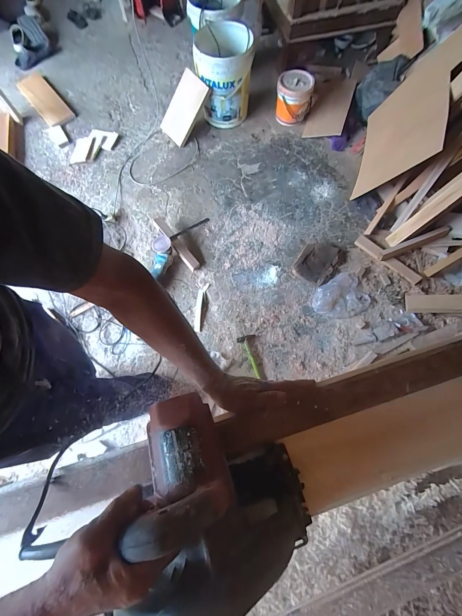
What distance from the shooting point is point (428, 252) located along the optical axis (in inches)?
50.65

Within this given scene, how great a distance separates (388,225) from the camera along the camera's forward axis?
52.96 inches

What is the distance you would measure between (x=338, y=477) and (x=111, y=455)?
345 mm

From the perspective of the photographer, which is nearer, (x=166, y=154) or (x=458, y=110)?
(x=458, y=110)

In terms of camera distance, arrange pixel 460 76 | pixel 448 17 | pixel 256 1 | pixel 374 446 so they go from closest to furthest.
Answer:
pixel 374 446
pixel 460 76
pixel 448 17
pixel 256 1

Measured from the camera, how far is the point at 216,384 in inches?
17.02

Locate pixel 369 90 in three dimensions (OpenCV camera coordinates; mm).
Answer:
(790, -1243, 1532)

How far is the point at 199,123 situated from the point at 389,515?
6.832ft

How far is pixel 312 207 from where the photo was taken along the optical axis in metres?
1.429

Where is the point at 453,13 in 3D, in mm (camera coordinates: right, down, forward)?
(1059, -1403, 1278)

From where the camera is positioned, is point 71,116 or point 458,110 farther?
point 71,116

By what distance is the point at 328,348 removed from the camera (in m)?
1.185

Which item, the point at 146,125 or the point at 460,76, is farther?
the point at 146,125

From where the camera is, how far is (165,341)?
390 mm

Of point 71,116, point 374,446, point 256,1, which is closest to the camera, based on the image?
point 374,446

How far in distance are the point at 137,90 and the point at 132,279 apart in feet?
6.606

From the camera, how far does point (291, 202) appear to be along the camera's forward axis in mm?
1441

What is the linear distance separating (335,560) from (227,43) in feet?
7.515

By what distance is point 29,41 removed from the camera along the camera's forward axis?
1.751 metres

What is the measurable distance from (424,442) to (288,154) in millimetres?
1579

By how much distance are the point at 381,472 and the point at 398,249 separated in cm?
115.3

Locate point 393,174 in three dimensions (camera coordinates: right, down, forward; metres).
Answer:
(0.750, -0.619, 1.239)

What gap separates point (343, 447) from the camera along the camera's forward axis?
40.8cm
